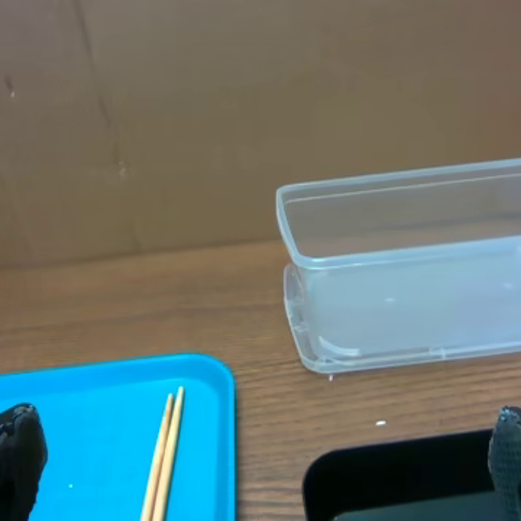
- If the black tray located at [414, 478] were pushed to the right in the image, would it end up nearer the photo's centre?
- no
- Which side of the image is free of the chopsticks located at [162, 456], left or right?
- right
